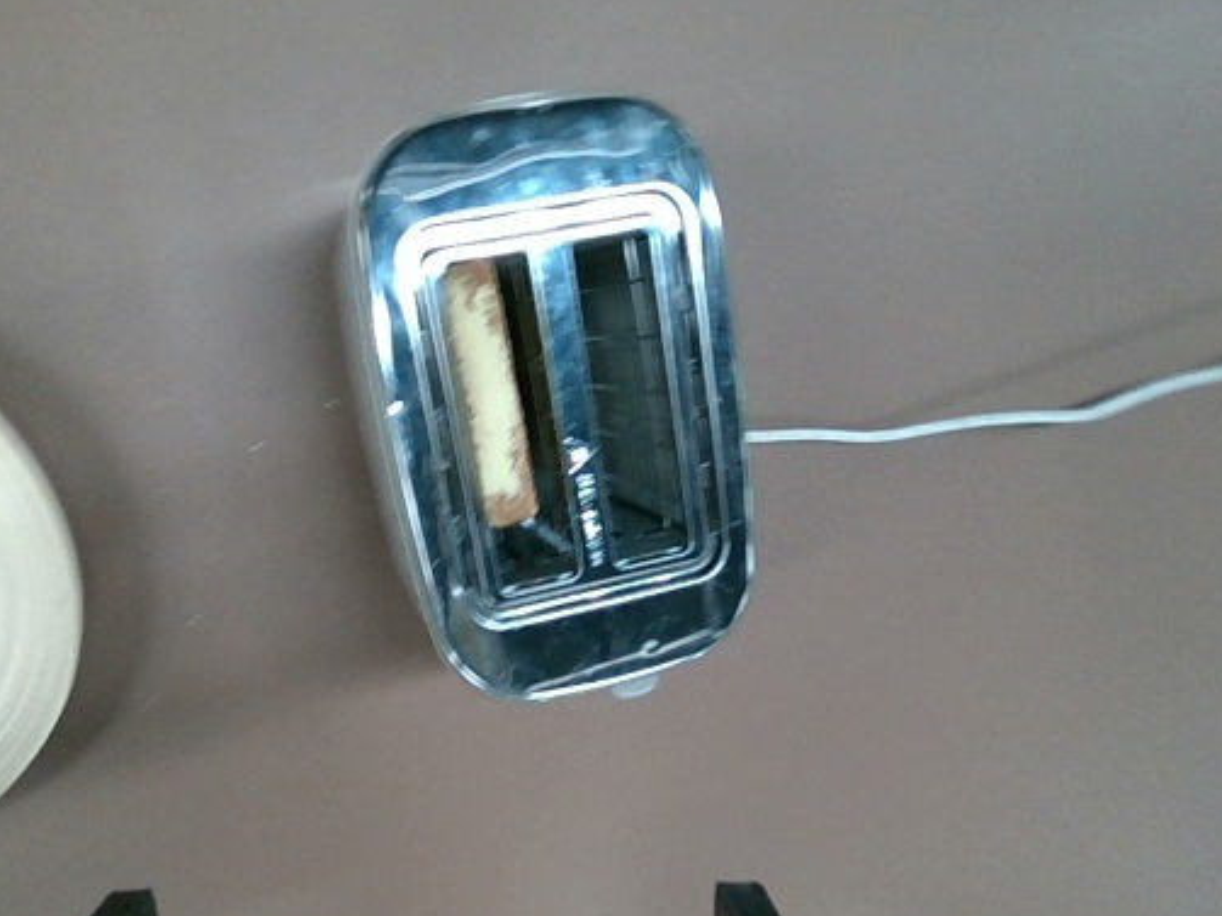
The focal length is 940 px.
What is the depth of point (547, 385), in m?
0.391
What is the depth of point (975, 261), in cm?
61.6
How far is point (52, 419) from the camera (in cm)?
51.9
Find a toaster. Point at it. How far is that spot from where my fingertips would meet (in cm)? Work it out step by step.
Where the fingertips would meet: at (439, 902), depth ≈ 16.4 cm
Toaster: at (535, 278), depth ≈ 37.7 cm
Forward = object depth − fingertip depth = 37.7 − 16.4 = 21.3 cm
Right of the fingertips ≈ 2.5 cm
Down from the fingertips ≈ -17.3 cm
Distance = √(forward² + right² + down²) = √(21.3² + 2.5² + (-17.3)²) = 27.6 cm
